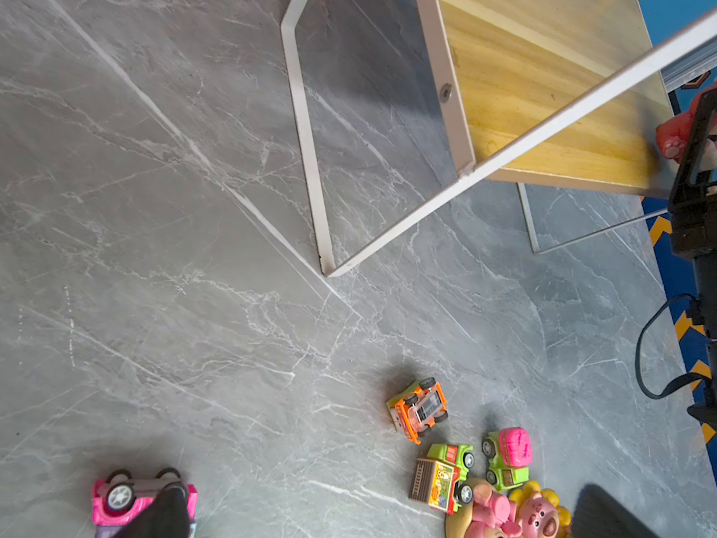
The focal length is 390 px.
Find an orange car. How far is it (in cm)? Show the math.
Pixel: (416, 409)
Edge pixels: (396, 427), (443, 394)
Apparent size = √((443 - 396)² + (427 - 394)²) = 57 px
Real size ≈ 4.5 cm
Depth = focal length × real size / apparent size = 390 × 4.5 / 57 = 30.8 cm
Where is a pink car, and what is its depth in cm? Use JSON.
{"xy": [123, 494], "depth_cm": 18.6}
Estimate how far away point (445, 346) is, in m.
0.359
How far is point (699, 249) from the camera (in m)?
0.251
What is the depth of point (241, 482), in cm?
24.0
